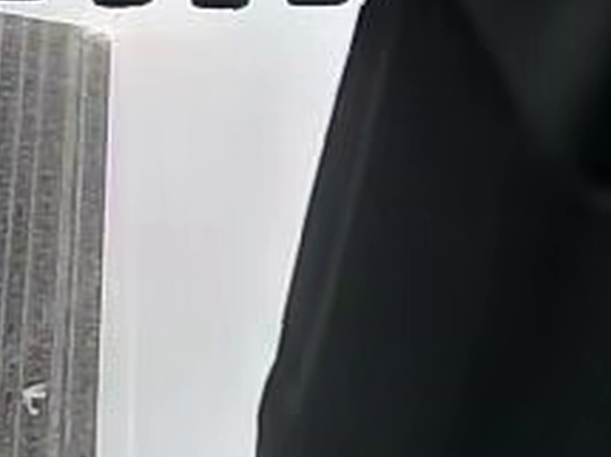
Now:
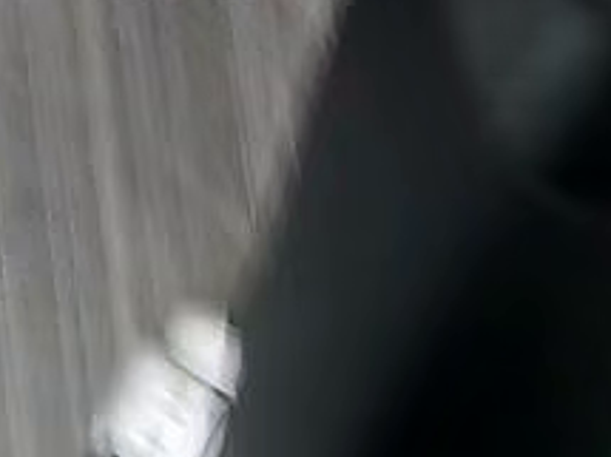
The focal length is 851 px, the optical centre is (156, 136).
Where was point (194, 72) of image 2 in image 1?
out of view
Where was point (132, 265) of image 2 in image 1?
out of view
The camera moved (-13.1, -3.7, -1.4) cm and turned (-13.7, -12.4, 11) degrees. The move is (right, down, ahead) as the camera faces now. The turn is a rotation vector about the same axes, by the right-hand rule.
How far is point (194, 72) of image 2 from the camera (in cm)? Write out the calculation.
In image 1: out of view, so can't triangulate
Estimated depth ≈ 66.6 cm
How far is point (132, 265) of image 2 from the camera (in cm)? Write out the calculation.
In image 1: out of view, so can't triangulate
Estimated depth ≈ 64.0 cm
